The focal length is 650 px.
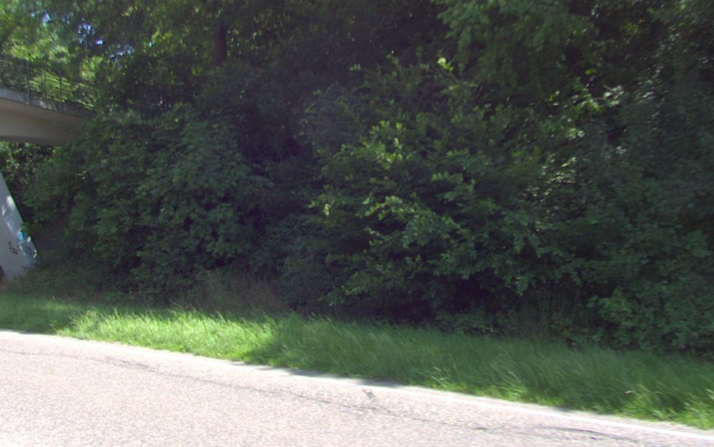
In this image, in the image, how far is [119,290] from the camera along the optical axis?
54.3 feet

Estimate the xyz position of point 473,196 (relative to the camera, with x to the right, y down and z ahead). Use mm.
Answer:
(1691, -380, 9978)

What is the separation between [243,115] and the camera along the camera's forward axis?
60.3ft

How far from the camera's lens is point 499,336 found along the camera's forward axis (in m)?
10.3

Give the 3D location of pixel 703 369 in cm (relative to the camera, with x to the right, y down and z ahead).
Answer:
(361, 150, 742)

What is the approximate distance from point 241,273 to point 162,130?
392 centimetres

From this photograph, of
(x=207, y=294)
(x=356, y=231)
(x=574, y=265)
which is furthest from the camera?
(x=207, y=294)

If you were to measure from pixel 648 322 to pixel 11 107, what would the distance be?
1784 centimetres

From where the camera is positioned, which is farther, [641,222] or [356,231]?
[356,231]

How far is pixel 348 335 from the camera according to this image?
864 centimetres

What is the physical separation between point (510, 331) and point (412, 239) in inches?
79.7

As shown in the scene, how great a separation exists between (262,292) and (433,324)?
15.3ft

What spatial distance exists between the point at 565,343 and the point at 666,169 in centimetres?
274

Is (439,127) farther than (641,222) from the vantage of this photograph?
Yes

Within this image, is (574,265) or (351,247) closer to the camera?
(574,265)

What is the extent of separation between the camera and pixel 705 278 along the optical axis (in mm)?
9363

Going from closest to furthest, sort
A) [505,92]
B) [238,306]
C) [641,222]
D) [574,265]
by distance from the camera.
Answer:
[641,222]
[574,265]
[505,92]
[238,306]

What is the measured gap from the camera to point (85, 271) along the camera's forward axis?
710 inches

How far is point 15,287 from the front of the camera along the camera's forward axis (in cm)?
1856

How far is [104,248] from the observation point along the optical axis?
15421mm

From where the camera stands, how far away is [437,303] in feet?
34.4

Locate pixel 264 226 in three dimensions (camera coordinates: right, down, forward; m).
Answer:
(-2.30, 0.08, 15.88)

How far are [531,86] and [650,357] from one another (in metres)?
5.22
